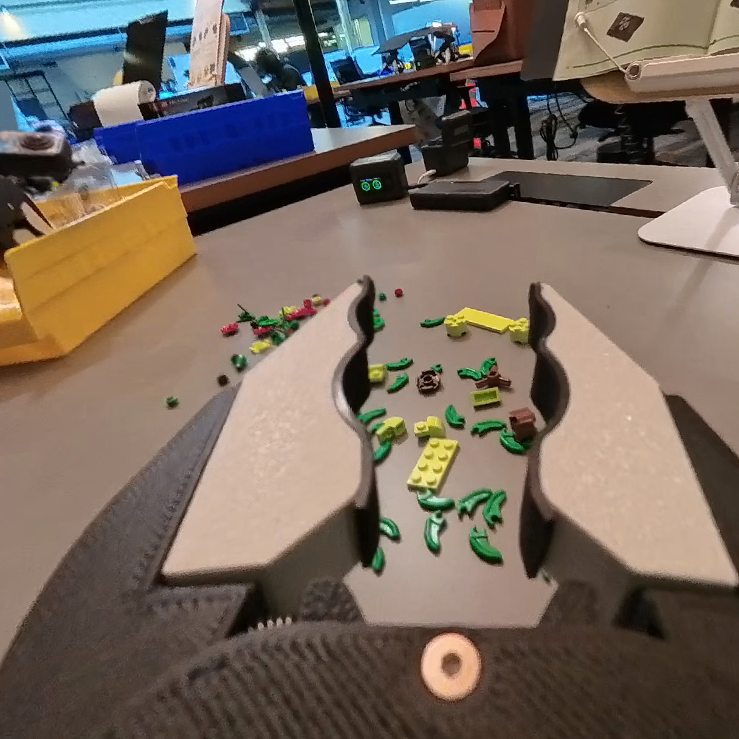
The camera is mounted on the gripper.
Question: quick q: point <642, 50> under 20 cm from the cam?
Answer: no

Question: Verify: point <474, 58> has smaller depth from the camera than point <250, 411>.
Answer: no

Question: What's the camera depth reading for point <294, 381>?
Answer: about 9.8 cm

Question: How far is it from point <284, 149> over to point <354, 235>?
Answer: about 39.7 cm

Question: How far is point <316, 106> to point <250, 411>?
Answer: about 414.8 cm

